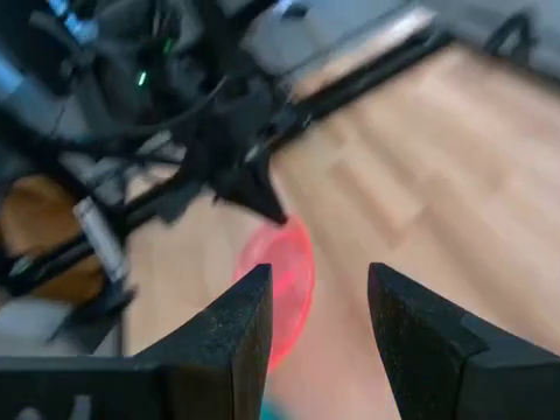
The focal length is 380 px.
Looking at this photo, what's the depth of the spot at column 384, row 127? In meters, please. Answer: Approximately 0.63 metres
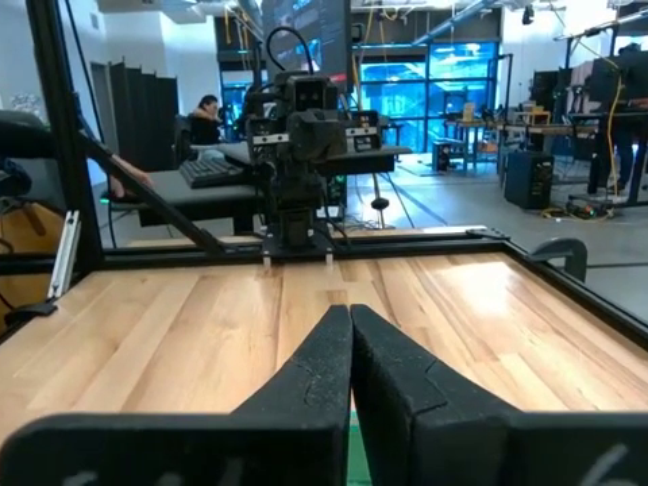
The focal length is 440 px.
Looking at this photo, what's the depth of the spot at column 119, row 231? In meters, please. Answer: Approximately 1.01 metres
